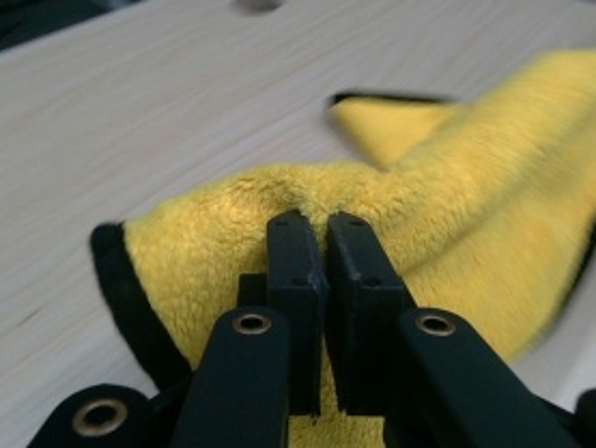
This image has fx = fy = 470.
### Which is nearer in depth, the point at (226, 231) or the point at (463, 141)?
point at (226, 231)

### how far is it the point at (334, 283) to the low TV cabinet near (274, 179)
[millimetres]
no low TV cabinet visible

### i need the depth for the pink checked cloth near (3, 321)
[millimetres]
not in the image

